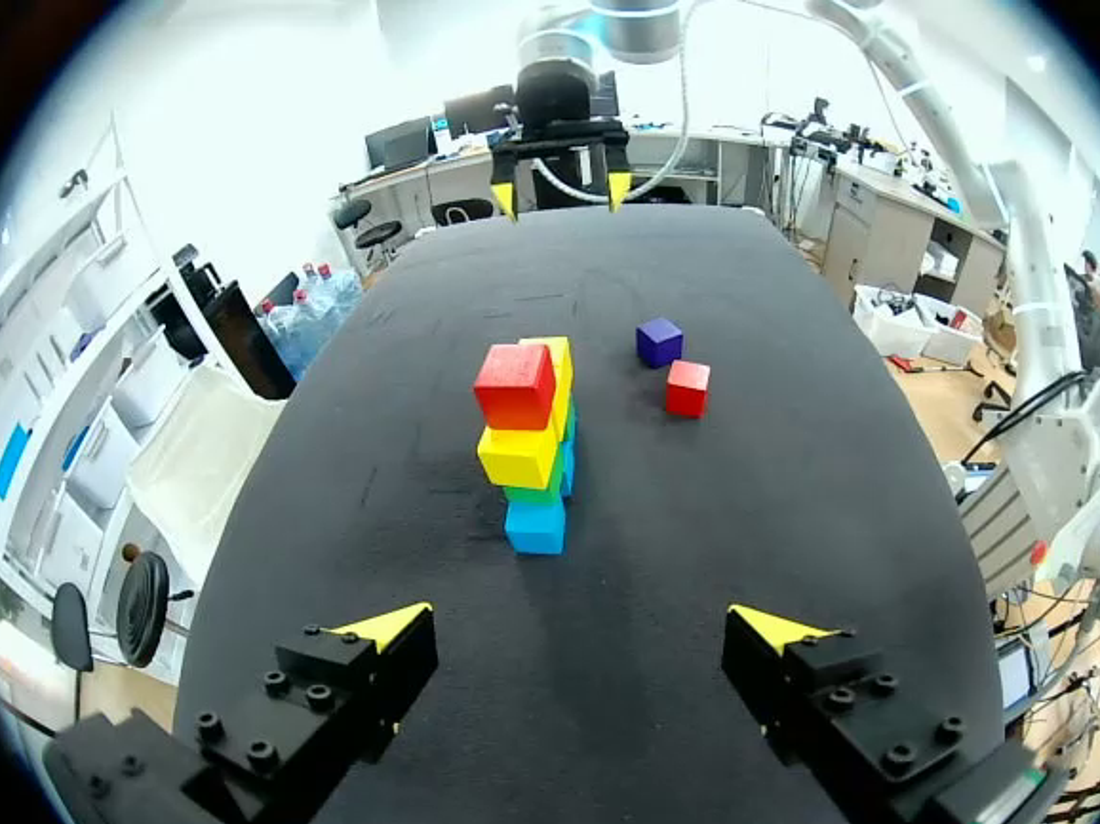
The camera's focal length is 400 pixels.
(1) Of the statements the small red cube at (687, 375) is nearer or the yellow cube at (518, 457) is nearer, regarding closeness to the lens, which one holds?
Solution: The yellow cube is nearer
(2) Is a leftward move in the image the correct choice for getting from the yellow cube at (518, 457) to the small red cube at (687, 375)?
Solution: No
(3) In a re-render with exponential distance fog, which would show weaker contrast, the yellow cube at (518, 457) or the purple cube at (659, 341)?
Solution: The purple cube
